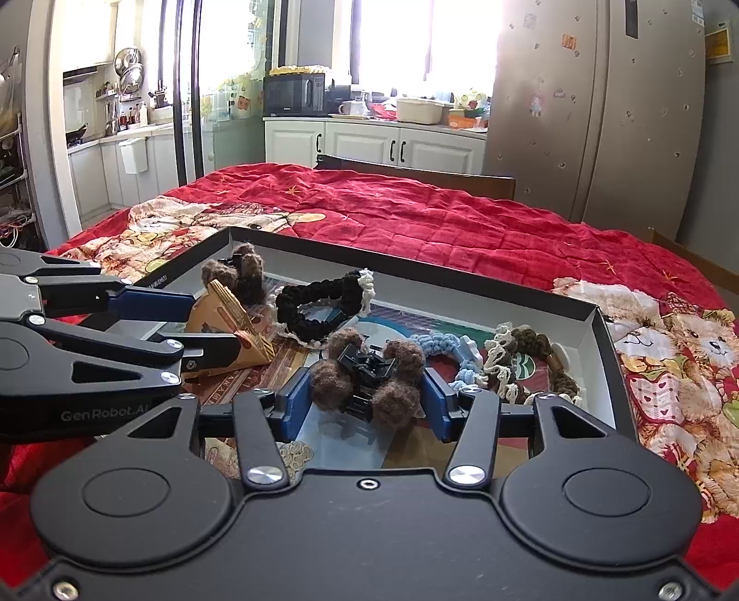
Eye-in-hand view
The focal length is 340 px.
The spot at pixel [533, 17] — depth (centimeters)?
~85.2 cm.

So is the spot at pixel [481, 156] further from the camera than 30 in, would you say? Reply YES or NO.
YES.

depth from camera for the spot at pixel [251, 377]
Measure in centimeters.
~19.0 cm.

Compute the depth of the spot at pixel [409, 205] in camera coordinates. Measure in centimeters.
~45.6 cm.

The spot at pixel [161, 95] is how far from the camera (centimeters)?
~263.8 cm.

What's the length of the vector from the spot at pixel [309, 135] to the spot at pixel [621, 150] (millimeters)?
~1611 mm.

